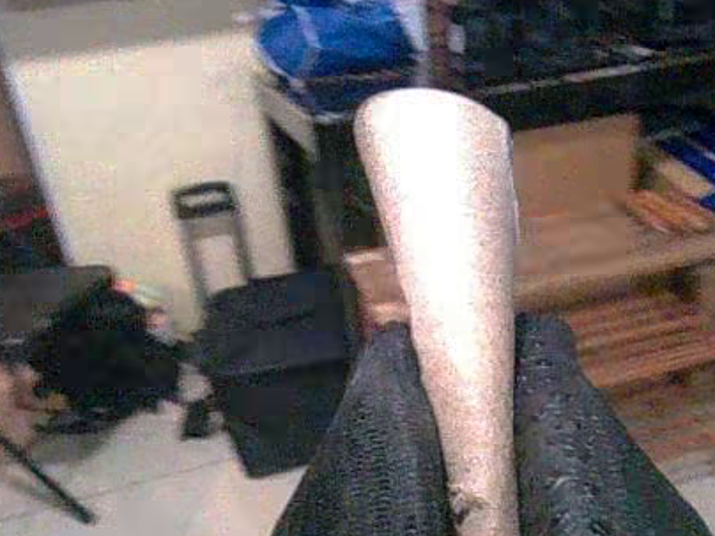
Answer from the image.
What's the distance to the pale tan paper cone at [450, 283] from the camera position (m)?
0.087 meters
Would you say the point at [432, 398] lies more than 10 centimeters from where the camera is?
nope
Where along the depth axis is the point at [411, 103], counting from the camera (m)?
0.107 meters
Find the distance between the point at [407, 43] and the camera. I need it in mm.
1411 millimeters
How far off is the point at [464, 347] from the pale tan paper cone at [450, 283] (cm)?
0.9 centimeters
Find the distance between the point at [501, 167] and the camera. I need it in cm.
10.6 centimeters
